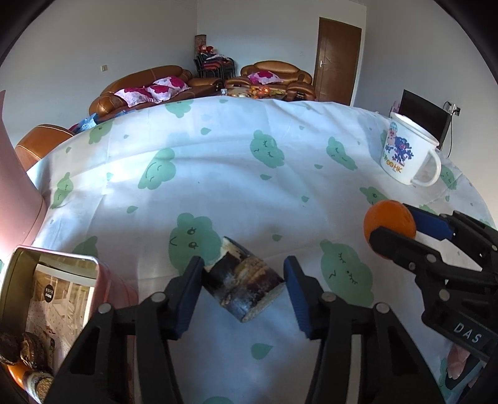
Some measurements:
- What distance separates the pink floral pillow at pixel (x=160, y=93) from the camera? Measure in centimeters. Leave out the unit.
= 187.5
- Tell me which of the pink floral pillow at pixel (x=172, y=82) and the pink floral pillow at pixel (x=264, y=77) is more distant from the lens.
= pink floral pillow at pixel (x=264, y=77)
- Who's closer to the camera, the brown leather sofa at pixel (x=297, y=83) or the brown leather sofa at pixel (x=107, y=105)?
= brown leather sofa at pixel (x=107, y=105)
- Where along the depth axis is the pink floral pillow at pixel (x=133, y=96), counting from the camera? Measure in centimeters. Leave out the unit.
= 158.8
